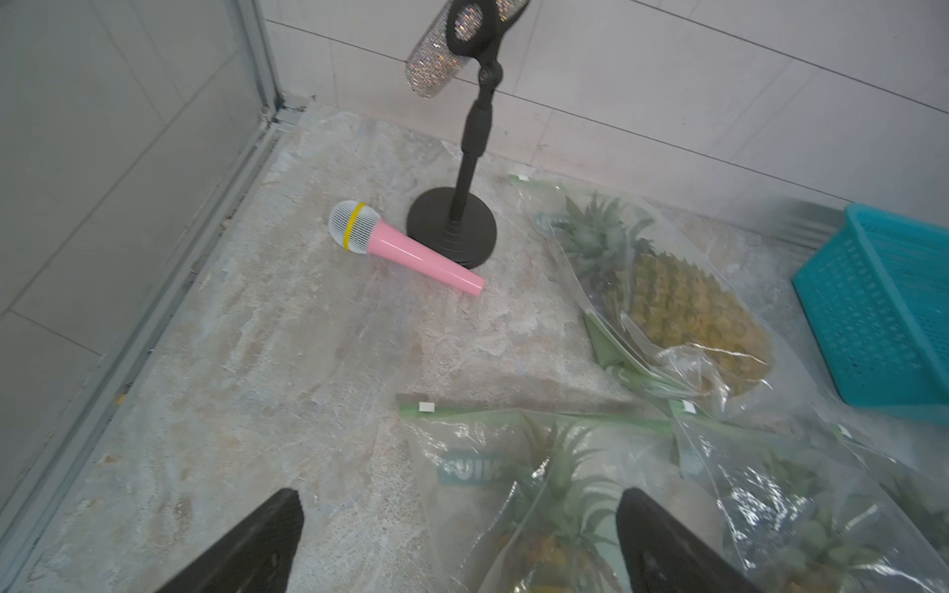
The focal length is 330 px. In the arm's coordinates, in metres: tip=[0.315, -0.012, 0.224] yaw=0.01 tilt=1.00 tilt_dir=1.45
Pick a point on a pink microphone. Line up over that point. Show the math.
Pink microphone: pixel (361, 231)
Going straight down, the gripper lands at: (409, 507)
Gap right in the picture ≈ -0.070 m
Gap up in the picture ≈ 0.232 m
Picture right, in the arm's axes = (cos(yaw), sin(yaw)) = (cos(0.01), sin(0.01)) = (1.000, 0.010)
Picture up, in the arm's axes = (-sin(yaw), cos(yaw)) = (-0.010, 1.000)
Move = gap right · picture right + gap up · picture up = -0.070 · (1.000, 0.010) + 0.232 · (-0.010, 1.000) = (-0.072, 0.231) m
Goal = tip + move = (0.315, -0.012) + (-0.072, 0.231) = (0.243, 0.219) m
Length of the move = √((-0.072)² + 0.231²) = 0.242 m
Lined up to begin with (within 0.02 m)? 0.242 ≥ 0.02, so no
